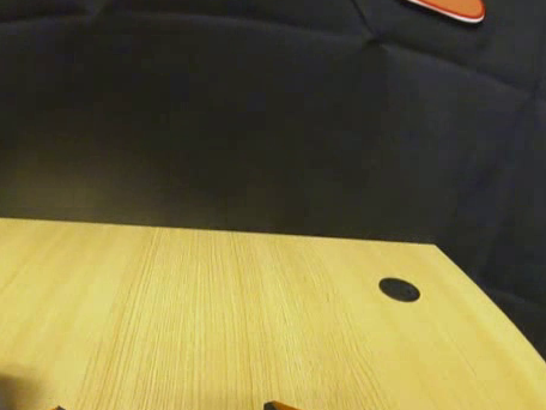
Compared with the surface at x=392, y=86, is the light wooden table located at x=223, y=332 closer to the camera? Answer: Yes
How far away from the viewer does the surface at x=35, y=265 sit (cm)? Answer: About 34.4cm
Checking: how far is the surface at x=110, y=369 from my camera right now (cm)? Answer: About 23.6cm
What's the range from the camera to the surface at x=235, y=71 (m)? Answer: About 0.383m
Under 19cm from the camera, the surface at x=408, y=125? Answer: No
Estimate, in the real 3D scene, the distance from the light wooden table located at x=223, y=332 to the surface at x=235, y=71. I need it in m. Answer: About 0.294m
